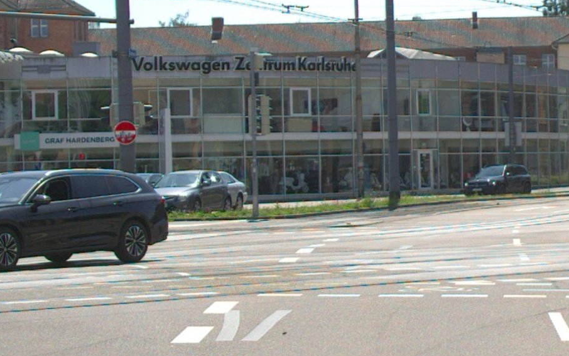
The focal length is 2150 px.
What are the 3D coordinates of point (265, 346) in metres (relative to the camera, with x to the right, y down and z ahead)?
(-0.16, 1.44, 18.58)

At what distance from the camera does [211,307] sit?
22689 millimetres

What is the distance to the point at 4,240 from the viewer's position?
31.9 meters

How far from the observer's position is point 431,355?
1773 cm

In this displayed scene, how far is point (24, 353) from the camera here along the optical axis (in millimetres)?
18101

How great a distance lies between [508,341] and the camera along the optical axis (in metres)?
18.8

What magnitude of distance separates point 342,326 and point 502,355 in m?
2.87

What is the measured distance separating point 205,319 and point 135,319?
68 cm

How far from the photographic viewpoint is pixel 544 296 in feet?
77.7

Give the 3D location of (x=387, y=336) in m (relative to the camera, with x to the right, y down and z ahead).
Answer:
(0.92, 1.41, 19.22)

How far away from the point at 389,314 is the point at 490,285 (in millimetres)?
4189

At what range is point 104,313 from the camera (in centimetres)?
2192

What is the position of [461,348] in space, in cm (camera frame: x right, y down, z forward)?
(150, 143, 1819)

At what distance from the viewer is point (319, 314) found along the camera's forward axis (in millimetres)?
21562

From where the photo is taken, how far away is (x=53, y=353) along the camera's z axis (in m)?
18.2

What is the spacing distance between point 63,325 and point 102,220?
12769 mm

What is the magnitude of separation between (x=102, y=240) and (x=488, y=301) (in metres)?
11.1
